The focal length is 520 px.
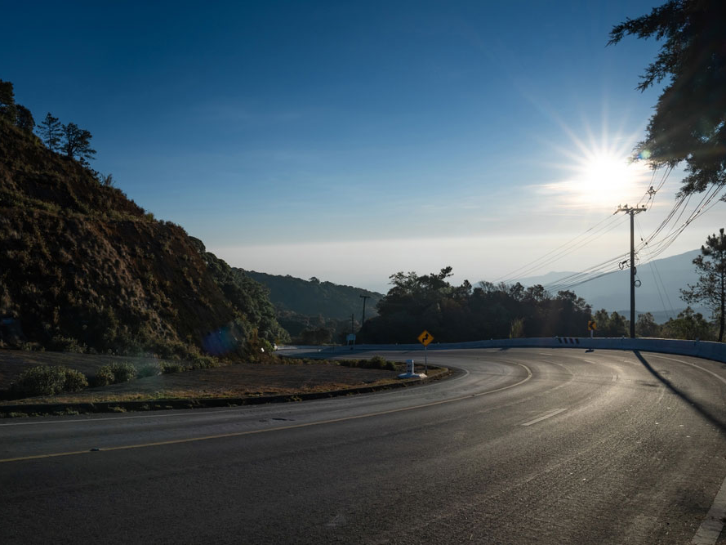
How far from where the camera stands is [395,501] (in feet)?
16.6

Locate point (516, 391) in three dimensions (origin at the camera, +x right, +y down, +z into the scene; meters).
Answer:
(4.48, 3.48, 15.19)

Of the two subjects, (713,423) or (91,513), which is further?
(713,423)

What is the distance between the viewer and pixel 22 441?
24.2ft

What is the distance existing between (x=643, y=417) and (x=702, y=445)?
8.01 feet

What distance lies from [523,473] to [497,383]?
12.5 m

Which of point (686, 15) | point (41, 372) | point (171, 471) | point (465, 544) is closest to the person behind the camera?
point (465, 544)

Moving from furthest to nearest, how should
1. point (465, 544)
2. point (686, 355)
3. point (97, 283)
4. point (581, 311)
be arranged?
point (581, 311) > point (686, 355) > point (97, 283) > point (465, 544)

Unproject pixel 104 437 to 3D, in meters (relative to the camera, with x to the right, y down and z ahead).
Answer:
(-3.88, 2.48, 7.87)

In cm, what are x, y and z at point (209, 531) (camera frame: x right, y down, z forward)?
(-123, 208, 420)

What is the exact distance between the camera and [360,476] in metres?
5.95

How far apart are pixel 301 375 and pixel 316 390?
17.3 ft

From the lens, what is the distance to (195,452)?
277 inches

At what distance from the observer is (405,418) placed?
10417 mm

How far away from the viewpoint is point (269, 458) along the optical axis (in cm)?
676

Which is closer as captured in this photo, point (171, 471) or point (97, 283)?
point (171, 471)

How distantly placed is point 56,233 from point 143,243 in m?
5.54

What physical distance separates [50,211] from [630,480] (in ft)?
79.0

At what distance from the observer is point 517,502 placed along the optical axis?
5089mm

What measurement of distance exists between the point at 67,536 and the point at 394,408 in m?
8.72

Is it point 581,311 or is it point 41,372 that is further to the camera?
point 581,311

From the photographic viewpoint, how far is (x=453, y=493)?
5350 millimetres

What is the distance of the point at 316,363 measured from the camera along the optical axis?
29.8 meters
